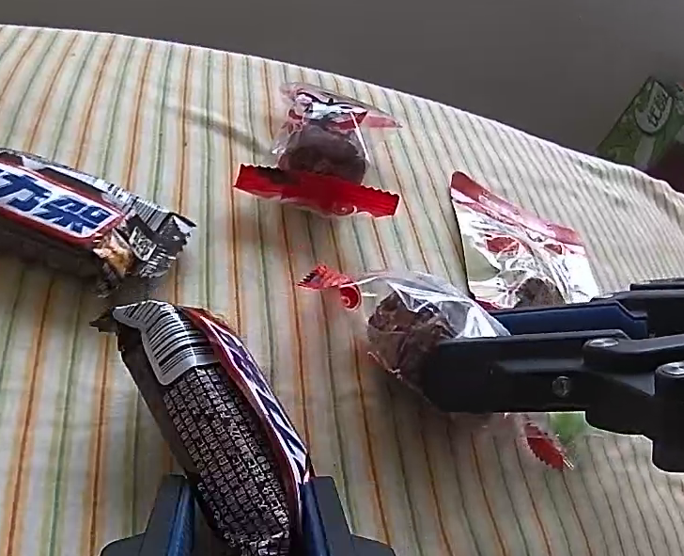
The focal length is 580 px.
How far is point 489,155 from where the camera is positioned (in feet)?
1.015

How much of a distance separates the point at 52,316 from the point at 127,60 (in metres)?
0.148

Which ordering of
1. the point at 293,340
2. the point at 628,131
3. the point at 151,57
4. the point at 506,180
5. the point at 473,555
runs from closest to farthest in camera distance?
the point at 473,555 → the point at 293,340 → the point at 151,57 → the point at 506,180 → the point at 628,131

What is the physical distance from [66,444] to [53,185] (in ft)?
0.245

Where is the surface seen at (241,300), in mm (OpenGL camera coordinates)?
(-30, -7, -174)

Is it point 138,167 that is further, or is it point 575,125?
point 575,125

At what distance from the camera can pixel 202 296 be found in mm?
169

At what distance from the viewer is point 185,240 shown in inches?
6.71

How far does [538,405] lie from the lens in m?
0.131

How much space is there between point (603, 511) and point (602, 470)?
0.68 inches

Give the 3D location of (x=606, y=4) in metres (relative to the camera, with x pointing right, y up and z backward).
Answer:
(0.413, 0.418, -0.744)

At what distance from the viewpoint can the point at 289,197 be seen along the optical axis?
19.7 centimetres

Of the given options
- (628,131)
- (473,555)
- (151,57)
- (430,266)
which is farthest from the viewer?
(628,131)

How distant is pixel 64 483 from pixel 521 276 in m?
0.176

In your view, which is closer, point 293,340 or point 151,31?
point 293,340

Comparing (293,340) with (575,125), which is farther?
(575,125)

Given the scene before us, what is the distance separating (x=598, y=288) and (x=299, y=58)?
583mm

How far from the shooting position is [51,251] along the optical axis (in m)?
0.142

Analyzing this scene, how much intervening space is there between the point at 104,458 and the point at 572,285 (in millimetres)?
212

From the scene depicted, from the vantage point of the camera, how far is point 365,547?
0.310 feet

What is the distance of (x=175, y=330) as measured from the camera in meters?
0.119

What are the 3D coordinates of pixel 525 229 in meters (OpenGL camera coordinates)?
(0.090, 0.025, -0.271)

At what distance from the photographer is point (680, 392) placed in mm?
89
